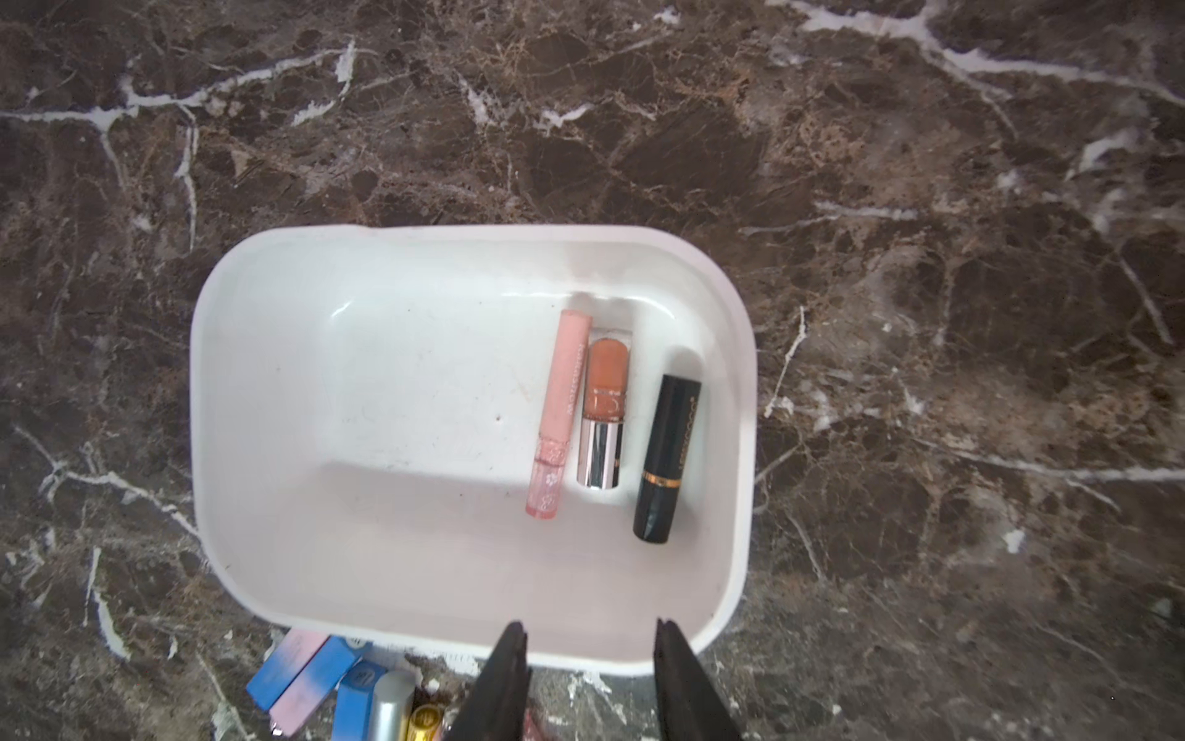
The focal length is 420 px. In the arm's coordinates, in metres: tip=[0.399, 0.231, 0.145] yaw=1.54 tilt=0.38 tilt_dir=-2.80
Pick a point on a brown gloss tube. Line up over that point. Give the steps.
Brown gloss tube: pixel (602, 418)
Spot straight below the gripper: (624, 454)
Gap right in the picture ≈ -0.011 m
Gap up in the picture ≈ 0.018 m
Picture right, in the arm's axes = (cos(yaw), sin(yaw)) = (cos(1.54), sin(1.54)) = (0.031, 1.000)
Picture up, in the arm's axes = (-sin(yaw), cos(yaw)) = (-1.000, 0.031)
Move = gap right × picture right + gap up × picture up = -0.011 × (0.031, 1.000) + 0.018 × (-1.000, 0.031) = (-0.018, -0.010) m
Goal = tip + move = (0.399, 0.231) + (-0.018, -0.010) = (0.381, 0.221) m
Distance to move = √((-0.018)² + (-0.010)²) = 0.021 m
Lined up to begin with (within 0.02 m)? 0.021 ≥ 0.02, so no
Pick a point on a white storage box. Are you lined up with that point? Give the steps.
White storage box: pixel (372, 346)
Spot straight below the gripper: (624, 454)
Gap right in the picture ≈ -0.149 m
Gap up in the picture ≈ 0.047 m
Picture right, in the arm's axes = (cos(yaw), sin(yaw)) = (cos(1.54), sin(1.54)) = (0.031, 1.000)
Picture up, in the arm's axes = (-sin(yaw), cos(yaw)) = (-1.000, 0.031)
Move = gap right × picture right + gap up × picture up = -0.149 × (0.031, 1.000) + 0.047 × (-1.000, 0.031) = (-0.052, -0.148) m
Goal = tip + move = (0.399, 0.231) + (-0.052, -0.148) = (0.347, 0.083) m
Distance to move = √((-0.052)² + (-0.148)²) = 0.157 m
Lined up (within 0.02 m)? 0.157 ≥ 0.02, so no
